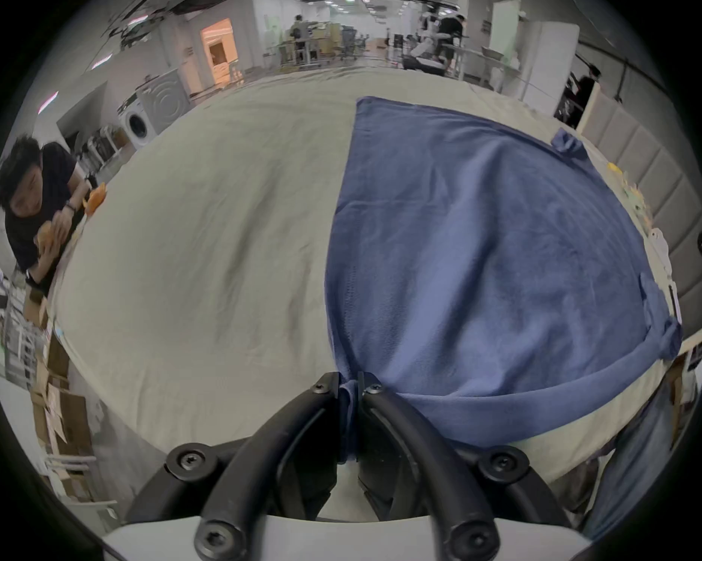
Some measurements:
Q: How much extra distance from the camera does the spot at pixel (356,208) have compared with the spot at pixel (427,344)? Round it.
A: 5 cm
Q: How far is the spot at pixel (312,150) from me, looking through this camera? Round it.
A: 25 cm
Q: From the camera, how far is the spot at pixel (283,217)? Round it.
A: 20 cm
